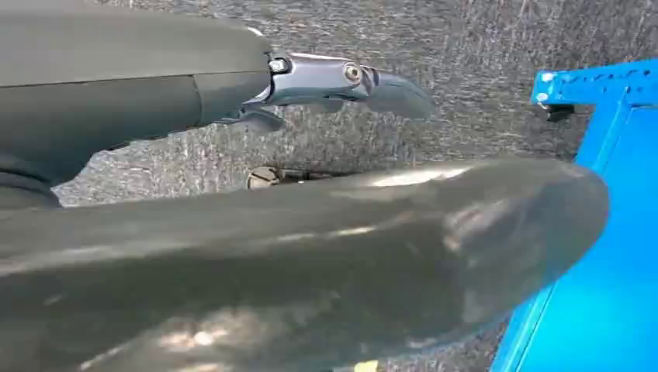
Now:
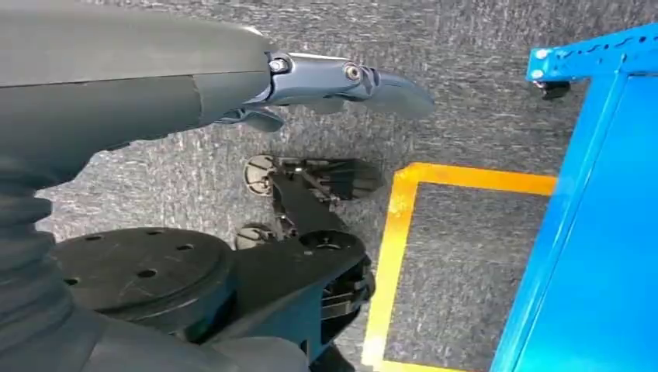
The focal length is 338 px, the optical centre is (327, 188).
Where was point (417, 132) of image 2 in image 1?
[420, 148]
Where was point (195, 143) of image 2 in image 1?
[199, 152]
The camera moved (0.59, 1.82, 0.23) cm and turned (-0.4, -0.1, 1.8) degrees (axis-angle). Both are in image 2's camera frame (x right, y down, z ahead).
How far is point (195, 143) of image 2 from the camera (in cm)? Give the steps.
Same point in image 1: (199, 152)
Lens distortion: small
Corrected for the turn = (199, 152) rotated by (0.4, 0.1, -1.8) degrees = (198, 154)
Disparity in y = 154 − 143 = 11 px
Pixels from centre = 154 − 188 = -34 px
Depth = (focal length × move down − pixels from centre × move ahead) / disparity = (338 × 1.82 − (-34) × 0.23) / 11 = (615.16 − (-7.82)) / 11 = 622.98 / 11 = 56.6 cm
